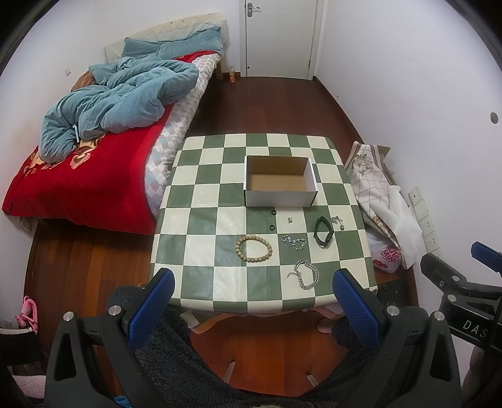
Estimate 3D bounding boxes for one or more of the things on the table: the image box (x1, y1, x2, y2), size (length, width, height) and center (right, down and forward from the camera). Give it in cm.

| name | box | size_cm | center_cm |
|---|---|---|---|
| white cardboard box | [243, 156, 318, 207] | [19.2, 13.9, 7.1] | [7.6, -6.1, 51.3] |

